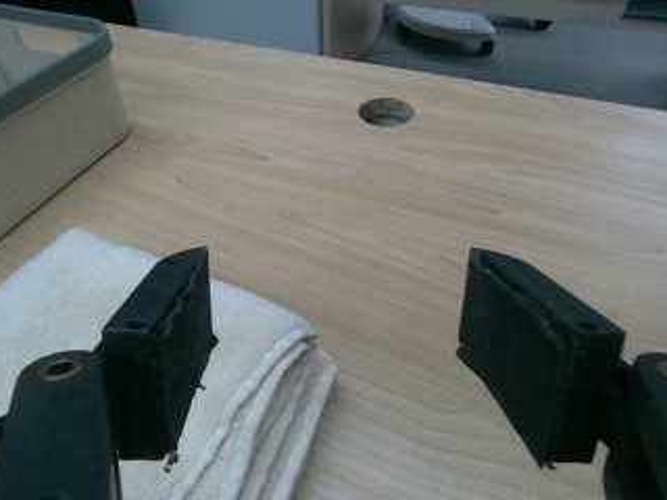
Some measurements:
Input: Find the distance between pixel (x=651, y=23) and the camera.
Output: around 114.7 centimetres
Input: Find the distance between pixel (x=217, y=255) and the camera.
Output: around 29.0 centimetres
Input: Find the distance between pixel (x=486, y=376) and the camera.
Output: around 9.2 centimetres
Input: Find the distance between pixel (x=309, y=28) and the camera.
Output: around 143.8 centimetres
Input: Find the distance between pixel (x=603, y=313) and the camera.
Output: around 26.1 centimetres
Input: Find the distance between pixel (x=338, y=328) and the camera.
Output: around 25.2 centimetres
